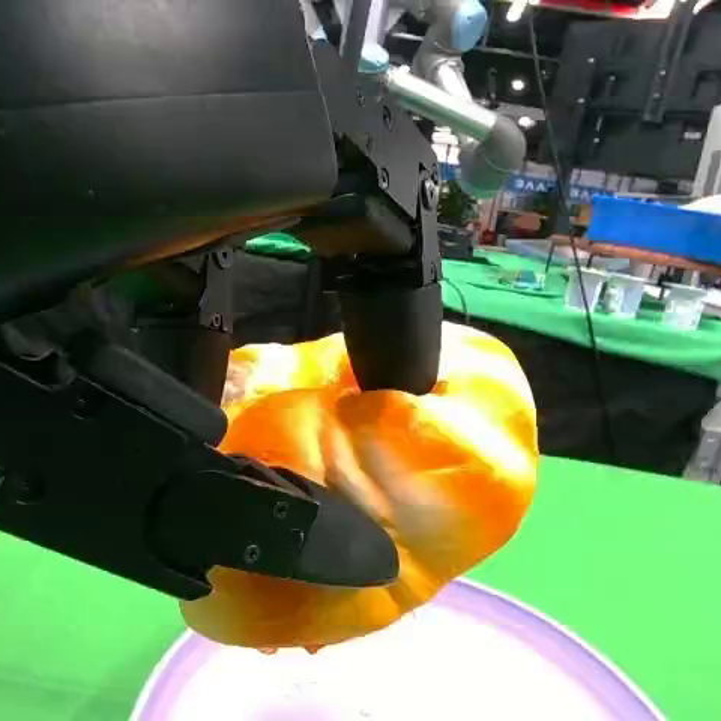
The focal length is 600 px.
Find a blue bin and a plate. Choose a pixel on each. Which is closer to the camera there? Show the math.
Blue bin: at (664, 229), depth ≈ 88.7 cm
Plate: at (461, 678), depth ≈ 25.8 cm
Depths: 25.8 < 88.7
Answer: plate
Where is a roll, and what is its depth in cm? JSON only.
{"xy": [446, 467], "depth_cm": 13.9}
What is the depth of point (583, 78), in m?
2.327
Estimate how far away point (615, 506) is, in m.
0.457
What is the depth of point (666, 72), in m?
2.086
